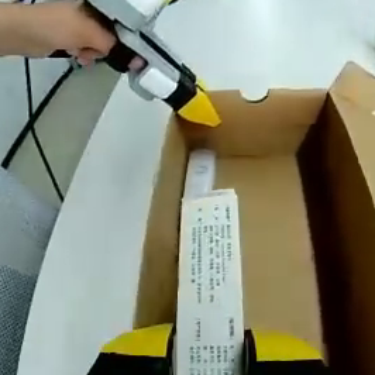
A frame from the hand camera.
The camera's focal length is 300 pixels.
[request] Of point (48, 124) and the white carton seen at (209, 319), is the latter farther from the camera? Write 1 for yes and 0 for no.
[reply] 0
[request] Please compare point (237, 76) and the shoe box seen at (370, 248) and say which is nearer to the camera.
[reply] shoe box seen at (370, 248)
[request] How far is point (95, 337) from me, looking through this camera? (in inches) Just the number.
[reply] 9.2
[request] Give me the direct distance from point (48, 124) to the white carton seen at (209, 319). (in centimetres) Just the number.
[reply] 201.7
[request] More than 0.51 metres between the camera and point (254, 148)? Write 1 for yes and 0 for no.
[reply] 0
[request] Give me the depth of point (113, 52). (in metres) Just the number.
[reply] 0.230
